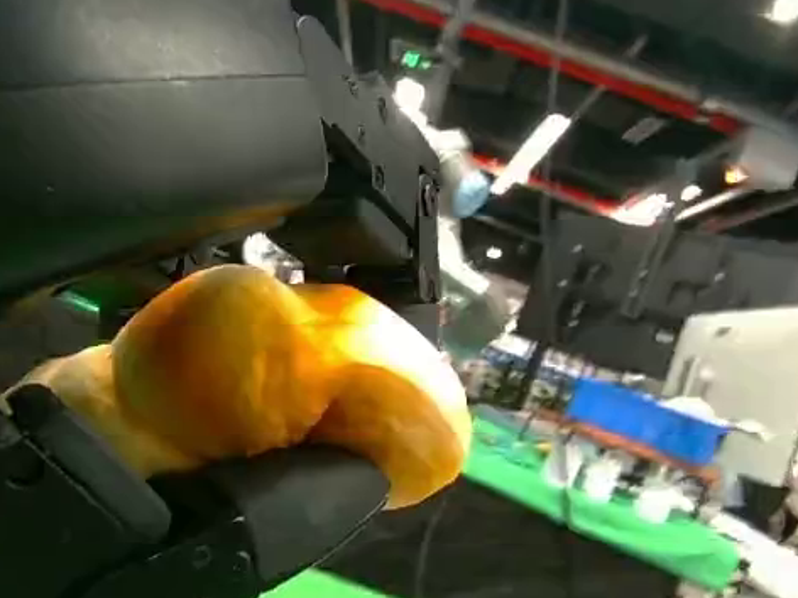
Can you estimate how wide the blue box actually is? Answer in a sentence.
The breadth of the blue box is about 7.2 centimetres.
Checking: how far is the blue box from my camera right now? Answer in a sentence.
Judging by eye, the blue box is 108.4 centimetres from the camera.
